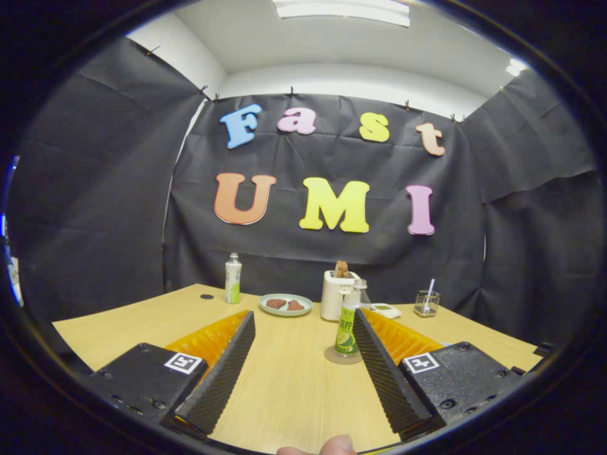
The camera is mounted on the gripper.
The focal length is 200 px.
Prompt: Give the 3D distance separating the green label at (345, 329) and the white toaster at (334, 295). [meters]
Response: 0.251 metres.

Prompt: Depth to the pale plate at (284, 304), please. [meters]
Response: 0.731 metres.

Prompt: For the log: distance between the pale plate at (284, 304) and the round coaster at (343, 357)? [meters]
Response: 0.414 metres.

